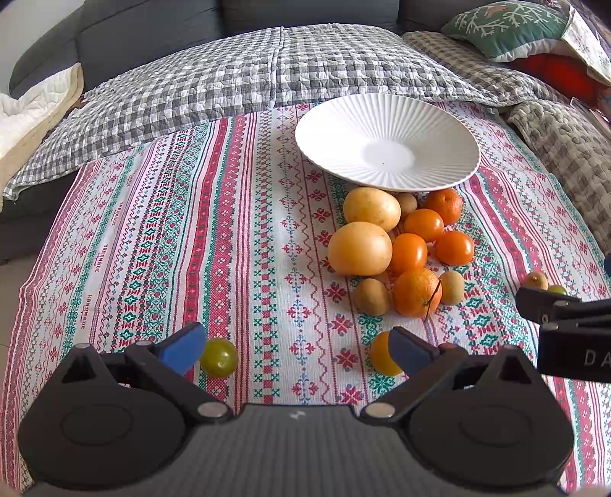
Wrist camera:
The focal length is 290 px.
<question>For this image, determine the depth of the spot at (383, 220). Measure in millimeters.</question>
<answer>From the viewpoint of this photo, the spot at (383, 220) is 228 millimeters away.</answer>
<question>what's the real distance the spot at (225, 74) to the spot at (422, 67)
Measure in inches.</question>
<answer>A string stretched from the spot at (225, 74) to the spot at (422, 67) would measure 13.5 inches.</answer>
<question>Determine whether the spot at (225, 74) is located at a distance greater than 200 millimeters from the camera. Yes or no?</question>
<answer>yes</answer>
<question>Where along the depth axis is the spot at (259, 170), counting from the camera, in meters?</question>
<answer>The spot at (259, 170) sits 0.323 meters from the camera.</answer>
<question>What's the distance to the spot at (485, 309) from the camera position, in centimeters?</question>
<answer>The distance between the lens and the spot at (485, 309) is 19.8 centimeters.</answer>
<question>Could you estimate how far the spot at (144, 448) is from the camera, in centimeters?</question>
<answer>The spot at (144, 448) lies at roughly 4.3 centimeters from the camera.</answer>
